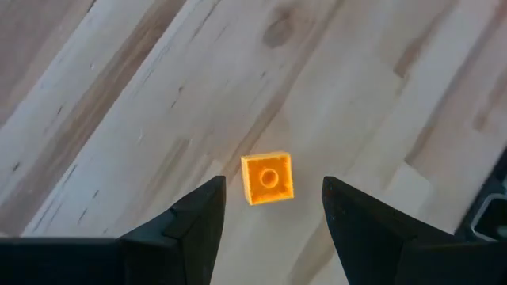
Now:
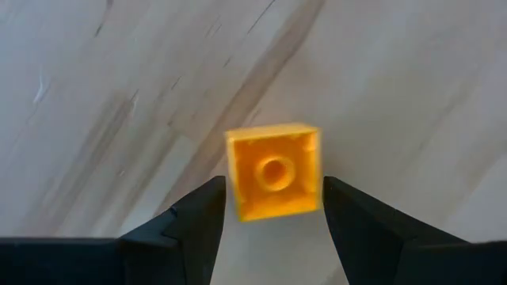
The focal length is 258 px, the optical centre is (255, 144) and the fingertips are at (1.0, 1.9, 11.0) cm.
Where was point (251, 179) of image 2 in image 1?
[257, 181]
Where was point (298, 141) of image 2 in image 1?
[281, 160]
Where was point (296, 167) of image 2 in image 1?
[280, 174]
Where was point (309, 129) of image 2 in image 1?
[285, 154]
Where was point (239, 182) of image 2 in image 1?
[250, 183]
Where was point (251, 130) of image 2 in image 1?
[255, 155]
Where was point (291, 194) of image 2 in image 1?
[277, 189]
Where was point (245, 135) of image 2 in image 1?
[253, 157]
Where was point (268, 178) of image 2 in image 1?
[265, 181]
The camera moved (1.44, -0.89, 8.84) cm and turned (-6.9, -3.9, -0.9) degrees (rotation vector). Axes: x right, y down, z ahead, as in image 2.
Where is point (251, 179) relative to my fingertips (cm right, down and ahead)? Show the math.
Same point in image 1: (257, 181)
Lens distortion: small
With the camera's turn undone = (257, 181) rotated by (6.9, 3.9, 0.9) degrees = (274, 150)
Disparity in y = 150 - 179 = -29 px
Pixels from centre = 150 - 144 = 6 px
Depth = (focal length × move down - pixels from centre × move ahead) / disparity = (258 × (-0.89) - 6 × 8.84) / (-29) = (-229.62 - 53.04) / (-29) = -282.66 / (-29) = 9.7 cm
Right of the camera = (x - centre x) × depth / focal length = (251 - 255) × 9.7 / 258 = -0.2 cm
Down from the camera = (y - centre y) × depth / focal length = (179 - 144) × 9.7 / 258 = 1.3 cm
Offset = (right, down, depth) - fingertips = (-0.2, 1.3, 9.7) - (1.0, 1.9, 11.0) = (-1.2, -0.6, -1.3) cm
Between the fingers? yes
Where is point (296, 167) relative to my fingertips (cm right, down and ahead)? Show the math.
Same point in image 1: (280, 174)
Lens distortion: small
With the camera's turn undone = (280, 174) rotated by (6.9, 3.9, 0.9) degrees = (297, 143)
Disparity in y = 143 - 167 = -24 px
Pixels from centre = 143 - 144 = -1 px
Depth = (focal length × move down - pixels from centre × move ahead) / disparity = (258 × (-0.89) - (-1) × 8.84) / (-24) = (-229.62 - (-8.84)) / (-24) = -220.78 / (-24) = 9.2 cm
Right of the camera = (x - centre x) × depth / focal length = (296 - 255) × 9.2 / 258 = 1.5 cm
Down from the camera = (y - centre y) × depth / focal length = (167 - 144) × 9.2 / 258 = 0.8 cm
Offset = (right, down, depth) - fingertips = (1.5, 0.8, 9.2) - (1.0, 1.9, 11.0) = (0.5, -1.1, -1.8) cm
Between the fingers? maybe
